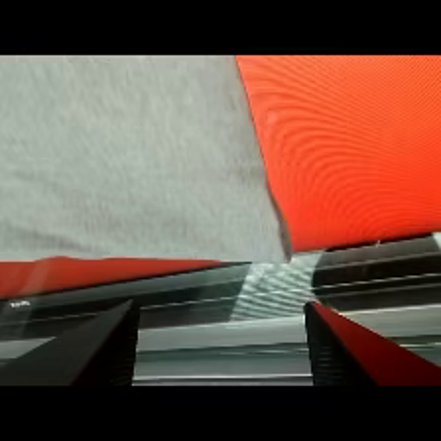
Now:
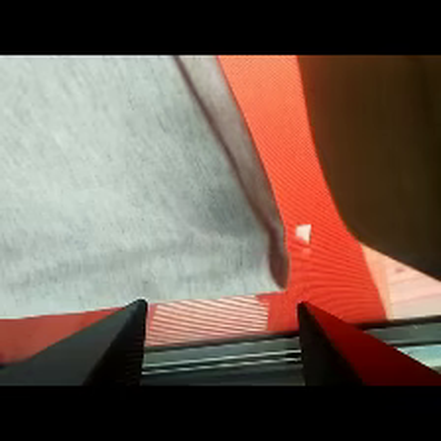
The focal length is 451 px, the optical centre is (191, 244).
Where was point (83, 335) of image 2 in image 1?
on the gripper
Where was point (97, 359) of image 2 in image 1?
on the gripper
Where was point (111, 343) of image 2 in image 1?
on the gripper
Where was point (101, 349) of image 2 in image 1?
on the gripper
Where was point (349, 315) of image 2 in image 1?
[417, 222]
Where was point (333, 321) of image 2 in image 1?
on the gripper
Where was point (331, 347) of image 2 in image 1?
on the gripper
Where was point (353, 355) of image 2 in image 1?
on the gripper
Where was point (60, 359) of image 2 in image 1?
on the gripper
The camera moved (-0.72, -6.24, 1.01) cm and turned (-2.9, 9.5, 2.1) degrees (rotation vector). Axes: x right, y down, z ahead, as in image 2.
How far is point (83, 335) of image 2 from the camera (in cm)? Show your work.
Match in image 1: it moves with the camera, so can't triangulate
Estimated depth ≈ 13.3 cm
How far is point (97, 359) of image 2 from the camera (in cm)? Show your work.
Match in image 1: it moves with the camera, so can't triangulate
Estimated depth ≈ 12.6 cm
